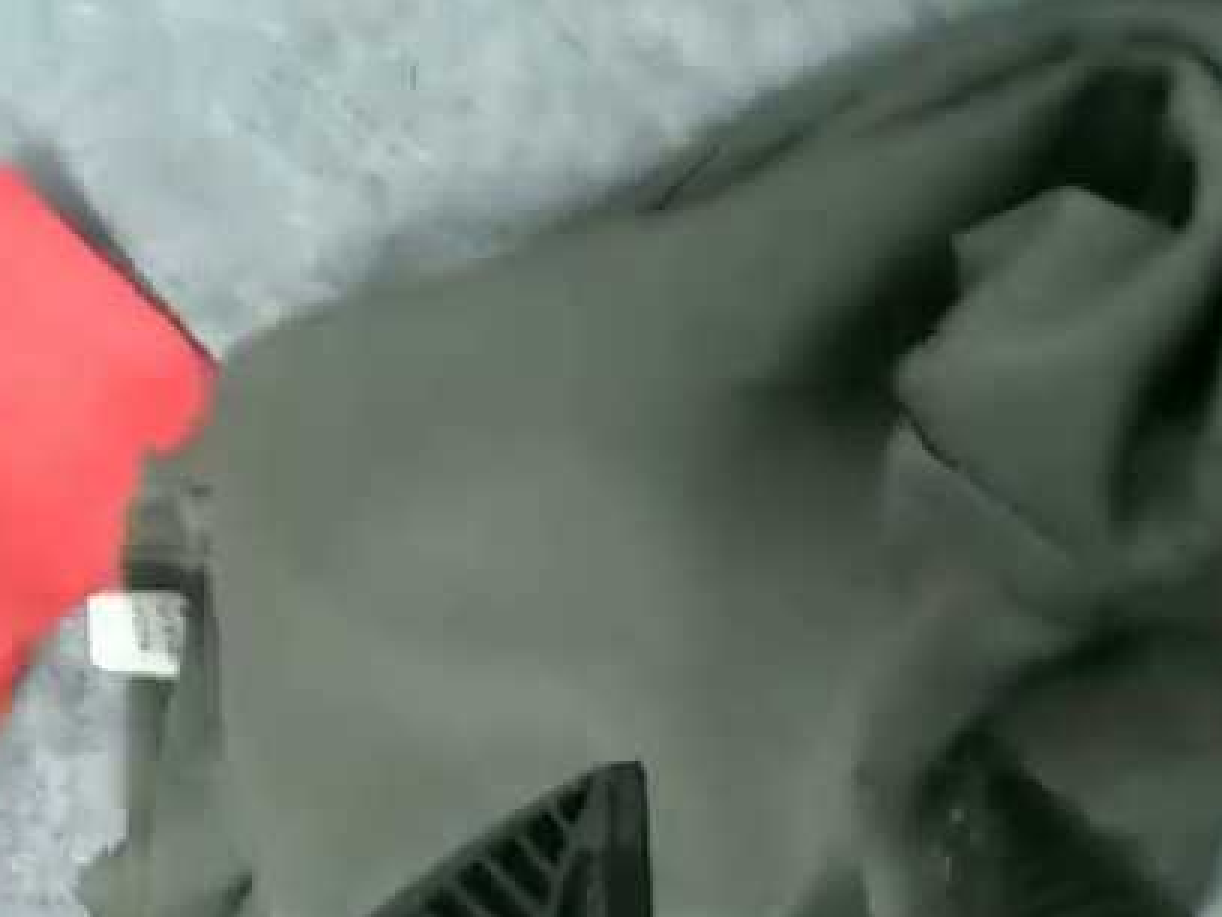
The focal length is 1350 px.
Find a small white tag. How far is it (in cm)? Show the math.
Location: (139, 636)
Edge pixels: (137, 591), (137, 678)
Size in the image = 678 - 591 = 87 px
Real size ≈ 1.7 cm
Distance = focal length × real size / size in the image = 1350 × 1.7 / 87 = 26.4 cm
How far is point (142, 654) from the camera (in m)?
0.255
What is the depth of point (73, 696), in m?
0.265
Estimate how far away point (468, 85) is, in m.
0.244
